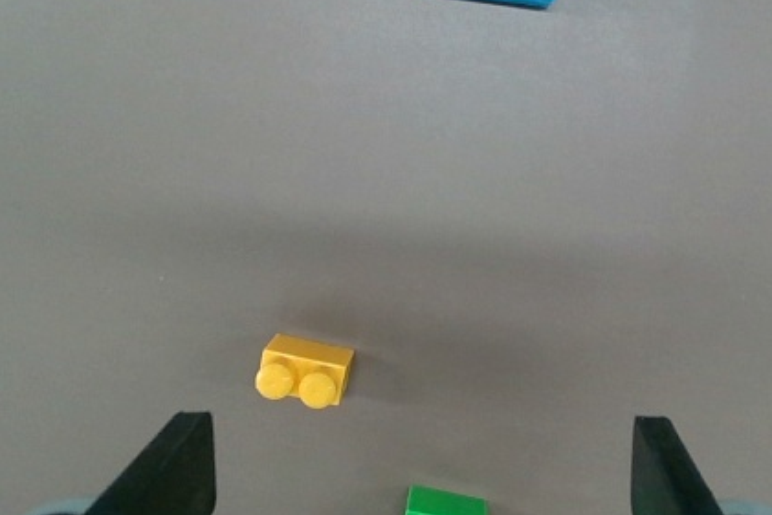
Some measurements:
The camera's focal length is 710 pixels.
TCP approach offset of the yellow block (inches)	13.6
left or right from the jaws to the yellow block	left
